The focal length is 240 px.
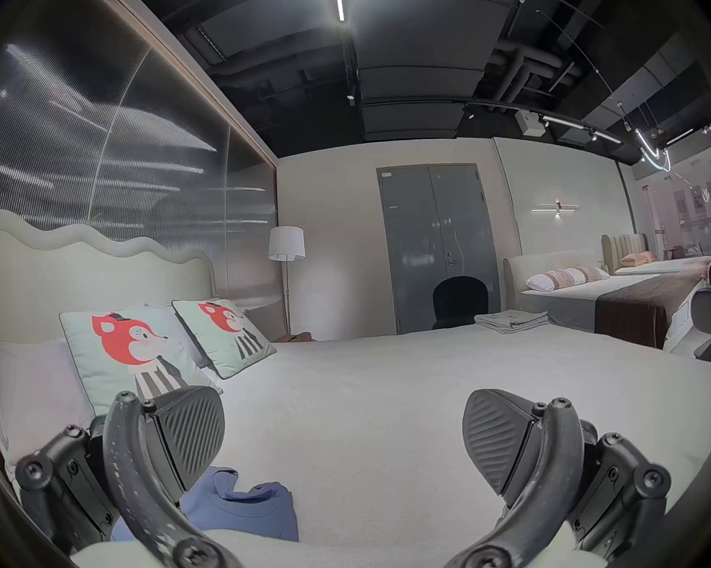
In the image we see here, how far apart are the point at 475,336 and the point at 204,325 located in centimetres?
120.4

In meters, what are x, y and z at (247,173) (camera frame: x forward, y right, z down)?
(2.214, -1.166, -1.199)

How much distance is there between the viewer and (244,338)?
97.7 centimetres

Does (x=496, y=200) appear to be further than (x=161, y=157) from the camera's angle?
Yes

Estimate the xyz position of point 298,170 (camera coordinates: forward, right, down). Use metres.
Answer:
(3.003, -0.780, -1.585)

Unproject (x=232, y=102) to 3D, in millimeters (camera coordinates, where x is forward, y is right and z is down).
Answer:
(2566, -1828, -2741)

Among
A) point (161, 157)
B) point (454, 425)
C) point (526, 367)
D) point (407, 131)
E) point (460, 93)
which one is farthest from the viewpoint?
point (407, 131)

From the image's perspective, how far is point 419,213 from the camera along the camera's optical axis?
9.440ft

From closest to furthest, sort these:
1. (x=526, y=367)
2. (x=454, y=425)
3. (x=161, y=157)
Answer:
(x=454, y=425) < (x=526, y=367) < (x=161, y=157)

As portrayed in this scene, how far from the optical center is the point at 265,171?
270.1cm

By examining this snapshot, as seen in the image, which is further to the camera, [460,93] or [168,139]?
[460,93]

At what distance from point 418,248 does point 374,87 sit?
6.370 ft

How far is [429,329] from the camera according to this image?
9.407 ft

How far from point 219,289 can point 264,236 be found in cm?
112.1

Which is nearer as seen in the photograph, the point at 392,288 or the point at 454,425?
the point at 454,425

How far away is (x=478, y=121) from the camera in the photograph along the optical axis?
282.9 cm

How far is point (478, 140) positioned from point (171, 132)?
3.706m

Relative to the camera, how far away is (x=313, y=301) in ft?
9.662

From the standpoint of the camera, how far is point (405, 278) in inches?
113.74

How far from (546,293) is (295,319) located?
296.3 cm

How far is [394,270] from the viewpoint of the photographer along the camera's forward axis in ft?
9.509

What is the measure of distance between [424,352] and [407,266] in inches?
81.27

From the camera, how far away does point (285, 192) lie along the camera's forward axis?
3.011 meters
